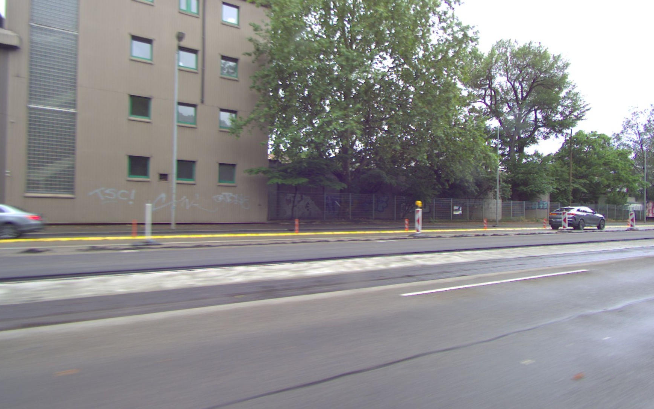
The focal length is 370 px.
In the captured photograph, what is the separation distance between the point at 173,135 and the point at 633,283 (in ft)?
70.5

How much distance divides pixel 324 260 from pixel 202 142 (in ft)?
61.4

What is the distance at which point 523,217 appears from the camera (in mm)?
44337

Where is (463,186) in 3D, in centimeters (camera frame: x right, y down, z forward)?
(1527, -197, 4155)

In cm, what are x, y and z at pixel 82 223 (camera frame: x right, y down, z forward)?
(-1430, 109, 2153)

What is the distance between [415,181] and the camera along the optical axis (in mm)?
36864

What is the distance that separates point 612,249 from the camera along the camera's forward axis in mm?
13403

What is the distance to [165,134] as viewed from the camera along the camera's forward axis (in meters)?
24.1

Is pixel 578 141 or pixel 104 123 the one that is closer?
pixel 104 123

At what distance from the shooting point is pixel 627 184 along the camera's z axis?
55.8 metres

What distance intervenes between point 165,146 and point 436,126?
59.4 ft

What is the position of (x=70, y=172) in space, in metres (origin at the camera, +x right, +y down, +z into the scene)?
(-15.09, -1.82, 21.70)

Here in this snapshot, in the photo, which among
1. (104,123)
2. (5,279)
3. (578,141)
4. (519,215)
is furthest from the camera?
(578,141)

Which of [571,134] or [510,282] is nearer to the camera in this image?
[510,282]

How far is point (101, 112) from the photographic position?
878 inches

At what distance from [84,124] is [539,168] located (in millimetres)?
51359

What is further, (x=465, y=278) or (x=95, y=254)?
(x=95, y=254)

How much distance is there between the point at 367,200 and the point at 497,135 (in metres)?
21.7

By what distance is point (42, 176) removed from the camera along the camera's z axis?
21107mm

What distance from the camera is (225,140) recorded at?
2611 centimetres

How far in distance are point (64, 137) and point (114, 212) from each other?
16.3ft

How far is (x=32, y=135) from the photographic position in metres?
20.8

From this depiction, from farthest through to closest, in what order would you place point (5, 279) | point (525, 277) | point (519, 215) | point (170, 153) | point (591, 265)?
point (519, 215) > point (170, 153) > point (591, 265) > point (525, 277) > point (5, 279)
